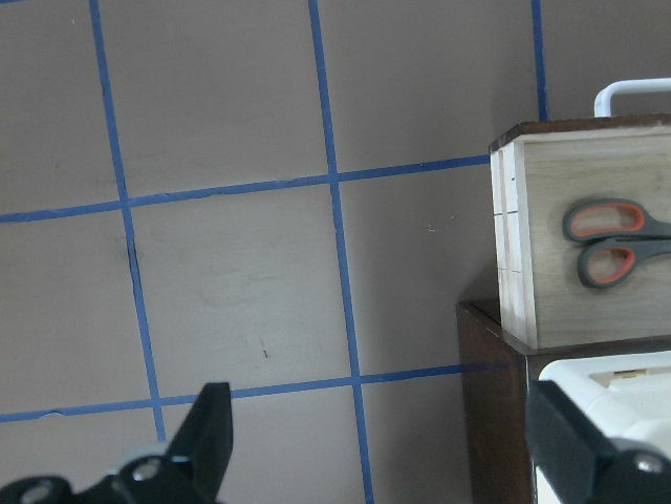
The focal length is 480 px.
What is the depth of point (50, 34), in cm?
55.0
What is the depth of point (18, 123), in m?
0.556
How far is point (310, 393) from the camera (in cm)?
56.8
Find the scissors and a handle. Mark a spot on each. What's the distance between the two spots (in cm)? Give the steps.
Scissors: pixel (619, 230), depth ≈ 42.5 cm
Handle: pixel (606, 261), depth ≈ 43.2 cm
Gap across the image ≈ 2.9 cm
Depth gap = 43.2 − 42.5 = 0.7 cm
Total distance = √(gap across the image² + depth gap²) = √(2.9² + 0.7²) = 3.0 cm
